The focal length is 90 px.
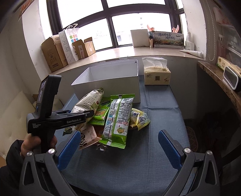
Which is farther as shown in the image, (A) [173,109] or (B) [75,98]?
(B) [75,98]

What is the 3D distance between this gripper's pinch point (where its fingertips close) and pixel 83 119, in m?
0.092

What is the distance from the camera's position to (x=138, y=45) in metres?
0.730

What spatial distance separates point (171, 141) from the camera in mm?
79

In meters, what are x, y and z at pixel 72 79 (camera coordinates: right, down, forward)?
(-0.365, -0.198, 0.655)

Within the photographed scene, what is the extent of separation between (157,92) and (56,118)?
396 millimetres

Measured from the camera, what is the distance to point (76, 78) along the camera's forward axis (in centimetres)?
64.4

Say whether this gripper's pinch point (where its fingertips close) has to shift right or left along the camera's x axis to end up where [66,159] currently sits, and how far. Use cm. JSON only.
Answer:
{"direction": "left", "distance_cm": 5.2}

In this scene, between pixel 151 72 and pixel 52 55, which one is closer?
pixel 151 72

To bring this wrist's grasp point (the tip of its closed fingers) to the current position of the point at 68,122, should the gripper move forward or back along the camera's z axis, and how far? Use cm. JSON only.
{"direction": "forward", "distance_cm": 2.3}

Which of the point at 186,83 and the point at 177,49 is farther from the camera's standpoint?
the point at 177,49

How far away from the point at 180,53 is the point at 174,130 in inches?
22.12

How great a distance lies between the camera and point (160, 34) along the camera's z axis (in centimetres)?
55.1

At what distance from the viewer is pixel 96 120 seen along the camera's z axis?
26.2cm

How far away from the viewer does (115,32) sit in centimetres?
82.1

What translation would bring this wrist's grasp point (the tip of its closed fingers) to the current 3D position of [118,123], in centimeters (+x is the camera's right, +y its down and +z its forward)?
(-0.1, 1.1, 10.4)

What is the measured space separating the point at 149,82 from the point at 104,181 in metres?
0.450

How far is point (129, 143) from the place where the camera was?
0.833 ft

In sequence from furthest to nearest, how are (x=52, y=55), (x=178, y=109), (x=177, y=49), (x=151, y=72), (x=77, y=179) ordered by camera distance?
(x=52, y=55) > (x=177, y=49) > (x=151, y=72) > (x=178, y=109) > (x=77, y=179)

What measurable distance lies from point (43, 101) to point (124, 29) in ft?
3.569

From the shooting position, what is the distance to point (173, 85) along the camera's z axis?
551 mm

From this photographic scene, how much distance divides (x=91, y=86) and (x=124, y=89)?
5.08 inches

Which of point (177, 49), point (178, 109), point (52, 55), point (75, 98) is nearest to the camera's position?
point (178, 109)

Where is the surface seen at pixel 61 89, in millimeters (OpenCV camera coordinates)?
(-538, -143, 744)

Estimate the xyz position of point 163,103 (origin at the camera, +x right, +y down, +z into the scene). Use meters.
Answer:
(0.178, -0.005, 0.343)

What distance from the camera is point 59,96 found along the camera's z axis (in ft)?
2.701

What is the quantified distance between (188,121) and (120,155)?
0.901 meters
